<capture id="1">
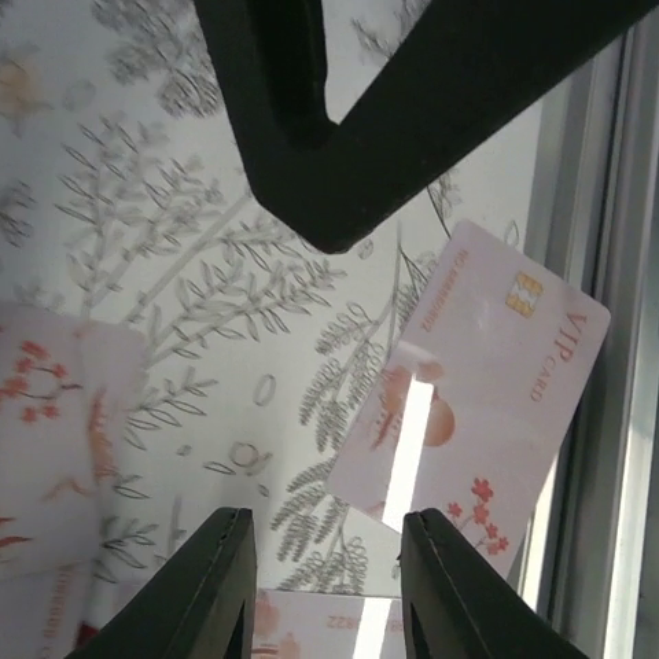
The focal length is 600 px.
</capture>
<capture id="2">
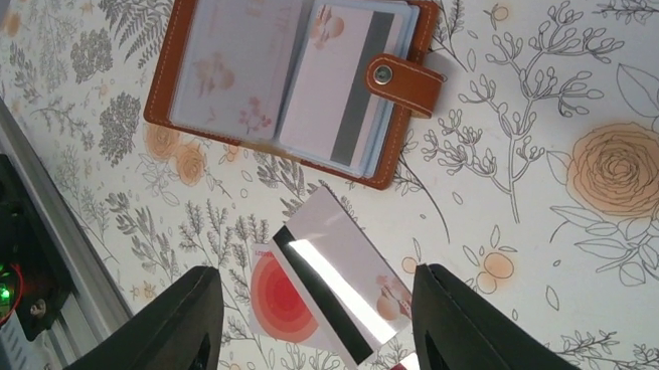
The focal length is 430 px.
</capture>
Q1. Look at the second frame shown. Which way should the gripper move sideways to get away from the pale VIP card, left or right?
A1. Right

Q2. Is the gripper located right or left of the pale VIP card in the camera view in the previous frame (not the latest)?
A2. Left

